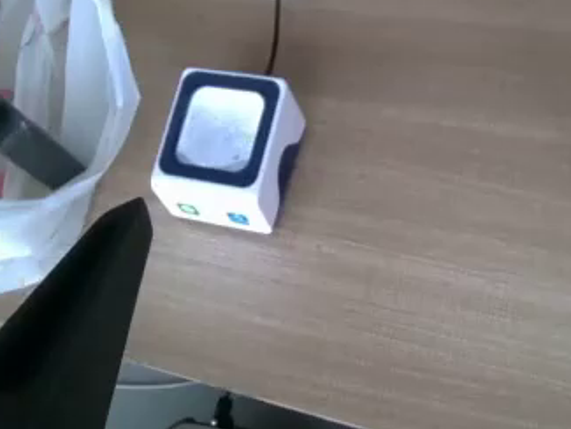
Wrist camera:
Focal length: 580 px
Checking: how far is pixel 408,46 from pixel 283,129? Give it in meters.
About 0.160 meters.
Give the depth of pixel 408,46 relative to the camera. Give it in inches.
It's about 21.0 inches away.
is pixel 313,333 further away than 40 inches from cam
no
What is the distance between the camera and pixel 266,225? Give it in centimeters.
Somewhere near 46.7 centimeters.
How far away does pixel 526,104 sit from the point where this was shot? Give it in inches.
19.0 inches.
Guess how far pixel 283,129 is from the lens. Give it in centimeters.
Maybe 46.7 centimeters.
